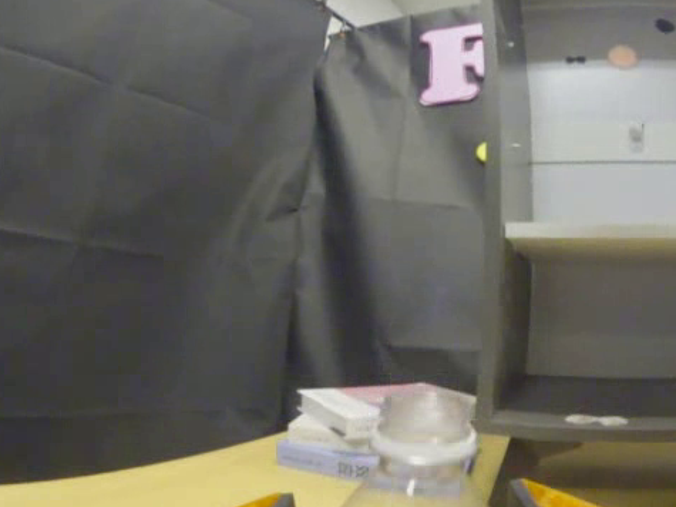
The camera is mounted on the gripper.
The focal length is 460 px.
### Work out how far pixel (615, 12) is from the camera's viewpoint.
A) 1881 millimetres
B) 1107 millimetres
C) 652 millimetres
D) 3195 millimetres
C)

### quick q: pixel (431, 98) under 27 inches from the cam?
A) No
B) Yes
A)

